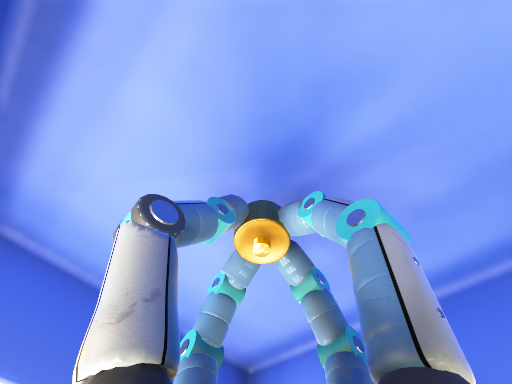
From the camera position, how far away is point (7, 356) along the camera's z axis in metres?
0.153

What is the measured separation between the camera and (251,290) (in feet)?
0.643

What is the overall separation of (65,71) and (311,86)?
0.122 m

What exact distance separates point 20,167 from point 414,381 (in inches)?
8.47

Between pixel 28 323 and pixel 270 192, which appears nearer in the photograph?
pixel 270 192

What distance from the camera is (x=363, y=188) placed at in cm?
14.0

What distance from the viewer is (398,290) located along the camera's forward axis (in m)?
0.048

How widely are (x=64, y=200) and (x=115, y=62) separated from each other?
0.104 metres

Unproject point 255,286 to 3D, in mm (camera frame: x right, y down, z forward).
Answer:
(0, 74, 193)

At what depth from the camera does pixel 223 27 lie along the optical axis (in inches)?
4.20

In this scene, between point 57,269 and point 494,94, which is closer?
point 494,94

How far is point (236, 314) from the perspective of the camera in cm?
21.5

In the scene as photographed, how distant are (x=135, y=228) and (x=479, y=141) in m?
0.155

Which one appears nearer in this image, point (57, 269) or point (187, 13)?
point (187, 13)

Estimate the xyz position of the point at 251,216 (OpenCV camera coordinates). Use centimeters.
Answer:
(-0.2, 1.1, 11.0)

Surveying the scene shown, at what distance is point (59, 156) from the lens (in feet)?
0.490

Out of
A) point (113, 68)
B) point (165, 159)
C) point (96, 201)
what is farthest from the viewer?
point (96, 201)

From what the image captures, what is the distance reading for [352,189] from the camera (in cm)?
14.1

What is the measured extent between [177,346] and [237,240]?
6.5 centimetres

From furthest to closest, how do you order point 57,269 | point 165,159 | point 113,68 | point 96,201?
point 57,269 → point 96,201 → point 165,159 → point 113,68

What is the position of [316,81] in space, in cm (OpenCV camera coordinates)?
(2.8, -5.1, 11.4)

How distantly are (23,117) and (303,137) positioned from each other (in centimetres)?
15.6

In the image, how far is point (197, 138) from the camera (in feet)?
0.441
